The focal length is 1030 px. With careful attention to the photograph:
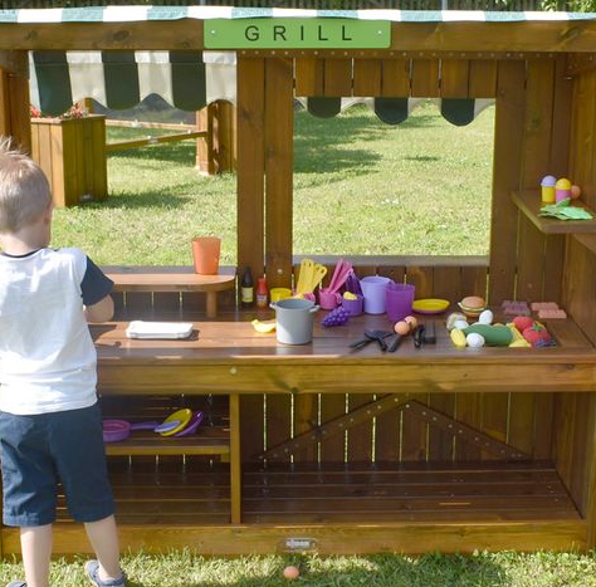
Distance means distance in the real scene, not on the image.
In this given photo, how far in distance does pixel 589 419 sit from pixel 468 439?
78 centimetres

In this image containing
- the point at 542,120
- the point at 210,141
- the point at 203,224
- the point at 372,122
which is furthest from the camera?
the point at 372,122

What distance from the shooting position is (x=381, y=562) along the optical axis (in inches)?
169

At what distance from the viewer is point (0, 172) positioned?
3.53 meters

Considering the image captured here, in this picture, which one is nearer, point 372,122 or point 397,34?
point 397,34

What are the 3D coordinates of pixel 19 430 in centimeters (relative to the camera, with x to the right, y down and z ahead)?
(-99, 49, 364)

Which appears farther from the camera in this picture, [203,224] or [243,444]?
[203,224]

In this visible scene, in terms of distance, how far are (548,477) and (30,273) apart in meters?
2.63

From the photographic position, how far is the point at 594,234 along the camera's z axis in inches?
162

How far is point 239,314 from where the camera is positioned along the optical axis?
15.7 ft

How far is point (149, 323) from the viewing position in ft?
14.7

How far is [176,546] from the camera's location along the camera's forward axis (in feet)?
14.1

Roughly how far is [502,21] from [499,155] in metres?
1.13

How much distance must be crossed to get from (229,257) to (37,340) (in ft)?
17.5

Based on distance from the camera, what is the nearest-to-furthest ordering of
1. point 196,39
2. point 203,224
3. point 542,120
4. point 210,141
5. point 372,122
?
point 196,39 → point 542,120 → point 203,224 → point 210,141 → point 372,122

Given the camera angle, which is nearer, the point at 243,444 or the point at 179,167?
the point at 243,444

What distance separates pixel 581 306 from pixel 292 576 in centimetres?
171

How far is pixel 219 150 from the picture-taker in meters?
12.6

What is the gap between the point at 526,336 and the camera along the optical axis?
4406 mm

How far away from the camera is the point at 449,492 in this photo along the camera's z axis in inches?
184

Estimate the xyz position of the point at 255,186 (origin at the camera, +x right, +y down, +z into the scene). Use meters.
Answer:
(-0.20, -0.50, 4.80)

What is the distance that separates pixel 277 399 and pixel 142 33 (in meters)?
1.92

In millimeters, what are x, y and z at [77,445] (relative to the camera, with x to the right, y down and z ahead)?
(-793, 546, 3694)
